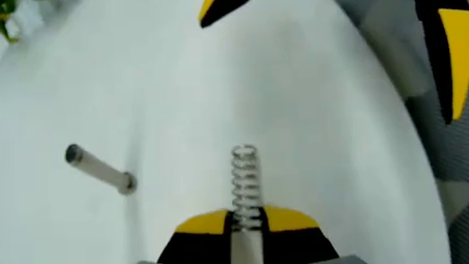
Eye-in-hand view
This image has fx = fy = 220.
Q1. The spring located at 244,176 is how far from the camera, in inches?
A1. Roughly 5.1 in from the viewpoint.

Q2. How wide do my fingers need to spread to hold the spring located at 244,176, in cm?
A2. My estimate is 1.8 cm.

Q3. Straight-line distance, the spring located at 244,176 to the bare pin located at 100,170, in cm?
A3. I'd say 8.6 cm.

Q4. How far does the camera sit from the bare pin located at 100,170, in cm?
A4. Maybe 10.2 cm.

